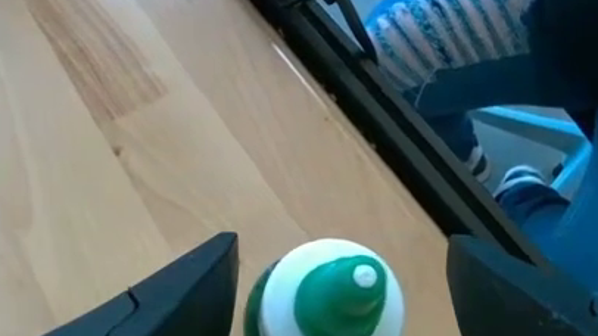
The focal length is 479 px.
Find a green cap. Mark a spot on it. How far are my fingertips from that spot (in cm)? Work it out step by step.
Where the fingertips would meet: pixel (341, 254), depth ≈ 11.0 cm
Green cap: pixel (328, 321), depth ≈ 8.1 cm
Ahead = object depth - fingertip depth = 8.1 - 11.0 = -2.9 cm
Right of the fingertips ≈ -0.5 cm
Down from the fingertips ≈ 0.6 cm
Distance = √(ahead² + right² + down²) = √((-2.9)² + (-0.5)² + 0.6²) = 3.0 cm
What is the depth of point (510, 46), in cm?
56.7
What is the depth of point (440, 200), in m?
0.203
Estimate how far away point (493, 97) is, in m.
0.631
